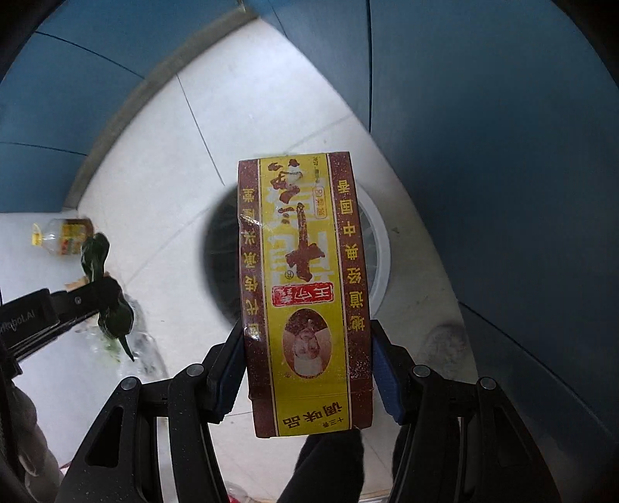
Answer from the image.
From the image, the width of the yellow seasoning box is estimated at five centimetres.
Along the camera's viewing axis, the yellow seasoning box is ten centimetres out.
